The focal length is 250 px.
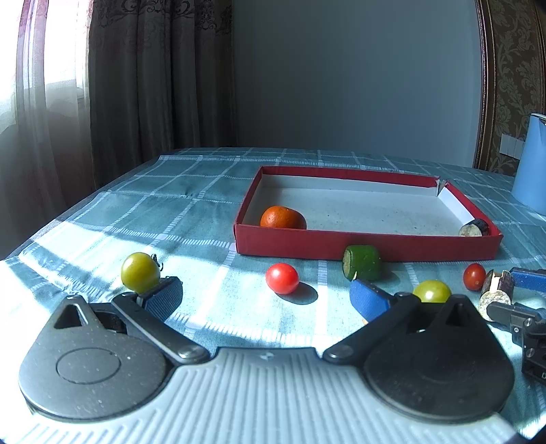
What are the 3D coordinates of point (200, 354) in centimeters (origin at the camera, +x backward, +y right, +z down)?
(-6.2, -1.8, 3.8)

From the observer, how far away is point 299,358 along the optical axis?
59 mm

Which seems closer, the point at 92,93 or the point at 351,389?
the point at 351,389

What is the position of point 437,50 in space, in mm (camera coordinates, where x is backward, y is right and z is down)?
(-777, 786, -768)

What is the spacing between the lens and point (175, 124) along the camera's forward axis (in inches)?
37.84

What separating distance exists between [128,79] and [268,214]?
817mm

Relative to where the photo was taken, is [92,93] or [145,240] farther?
[92,93]

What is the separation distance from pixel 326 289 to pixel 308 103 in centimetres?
115.5

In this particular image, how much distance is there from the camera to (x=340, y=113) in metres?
1.127

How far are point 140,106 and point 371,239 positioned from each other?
87.4 centimetres

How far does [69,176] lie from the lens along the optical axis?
0.619 meters

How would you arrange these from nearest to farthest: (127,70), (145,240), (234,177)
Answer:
(145,240) → (234,177) → (127,70)

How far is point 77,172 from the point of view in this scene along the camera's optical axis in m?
0.643

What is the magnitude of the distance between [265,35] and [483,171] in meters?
1.169

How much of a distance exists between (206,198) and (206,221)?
7.0 centimetres

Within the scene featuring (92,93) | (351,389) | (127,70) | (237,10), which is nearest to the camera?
(351,389)

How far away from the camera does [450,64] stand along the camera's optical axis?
2.536 ft

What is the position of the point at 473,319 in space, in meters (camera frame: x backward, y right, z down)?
(-0.066, 0.078, 0.038)

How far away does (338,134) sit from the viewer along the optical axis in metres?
1.177

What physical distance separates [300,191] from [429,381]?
360 mm

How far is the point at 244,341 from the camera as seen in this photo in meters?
0.158

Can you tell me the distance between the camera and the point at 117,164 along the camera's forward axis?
808 mm

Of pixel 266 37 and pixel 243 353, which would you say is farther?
pixel 266 37
